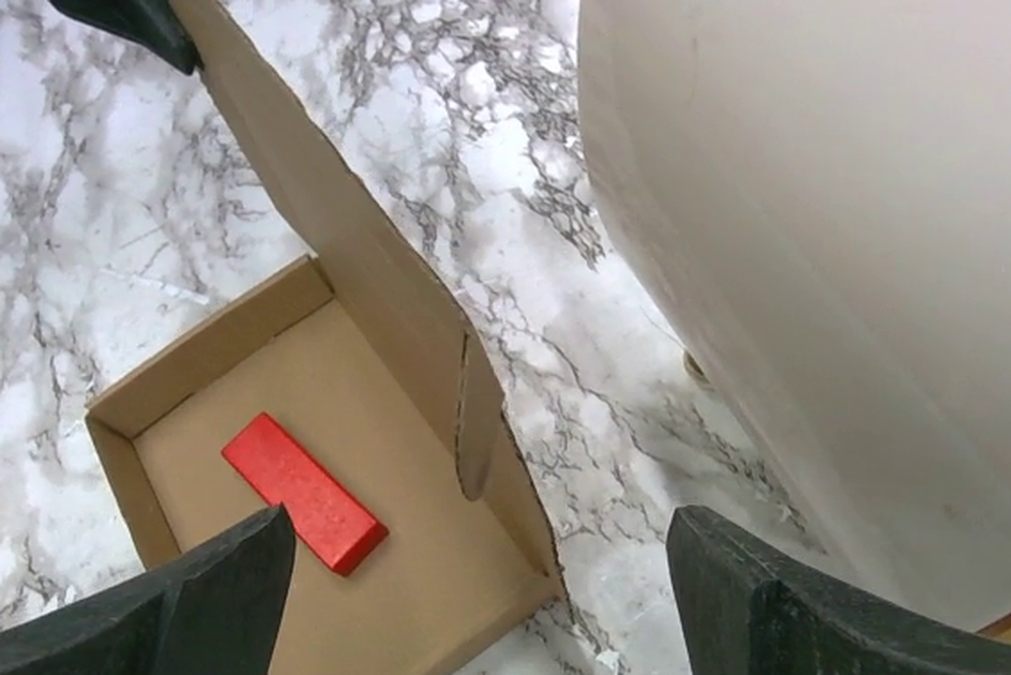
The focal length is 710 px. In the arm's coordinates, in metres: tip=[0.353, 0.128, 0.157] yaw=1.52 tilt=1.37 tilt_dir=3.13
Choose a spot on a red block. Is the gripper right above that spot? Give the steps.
Red block: pixel (335, 527)
Going straight down, the gripper lands at: (557, 648)
Error right in the image ~ -0.092 m
Error up in the image ~ 0.052 m
Image right, in the arm's axes = (cos(yaw), sin(yaw)) = (cos(1.52), sin(1.52)) = (0.051, 0.999)
Image up, in the arm's axes = (-sin(yaw), cos(yaw)) = (-0.999, 0.051)
Move = error right * image right + error up * image up = -0.092 * (0.051, 0.999) + 0.052 * (-0.999, 0.051) = (-0.057, -0.089) m
New position = tip + move = (0.353, 0.128) + (-0.057, -0.089) = (0.296, 0.039) m
Distance to move = sqrt((-0.057)**2 + (-0.089)**2) = 0.106 m
Lined up (within 0.02 m)? 0.106 >= 0.02, so no
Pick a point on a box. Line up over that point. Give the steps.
Box: pixel (355, 348)
Going straight down, the gripper lands at: (557, 648)
Error right in the image ~ -0.096 m
Error up in the image ~ 0.152 m
Image right, in the arm's axes = (cos(yaw), sin(yaw)) = (cos(1.52), sin(1.52)) = (0.051, 0.999)
Image up, in the arm's axes = (-sin(yaw), cos(yaw)) = (-0.999, 0.051)
Move = error right * image right + error up * image up = -0.096 * (0.051, 0.999) + 0.152 * (-0.999, 0.051) = (-0.157, -0.088) m
New position = tip + move = (0.353, 0.128) + (-0.157, -0.088) = (0.196, 0.040) m
Distance to move = sqrt((-0.157)**2 + (-0.088)**2) = 0.180 m
Lined up before moving (within 0.02 m)? 0.180 >= 0.02, so no
